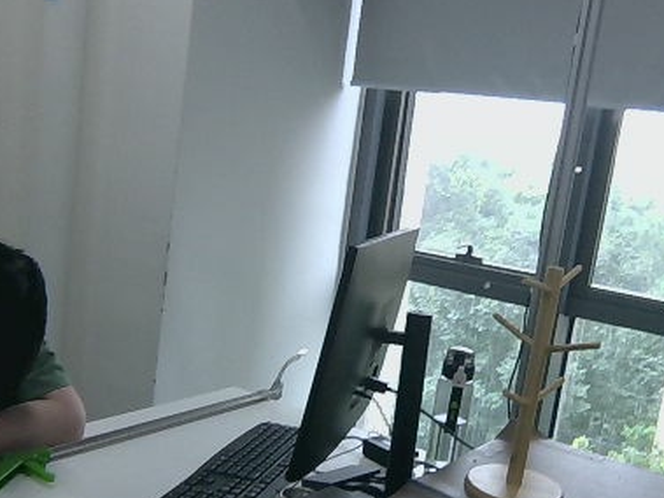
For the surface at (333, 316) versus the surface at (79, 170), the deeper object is the surface at (79, 170).
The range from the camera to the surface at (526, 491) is 3.8 feet.
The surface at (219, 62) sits 8.2 feet from the camera.
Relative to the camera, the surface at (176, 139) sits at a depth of 7.9 feet.
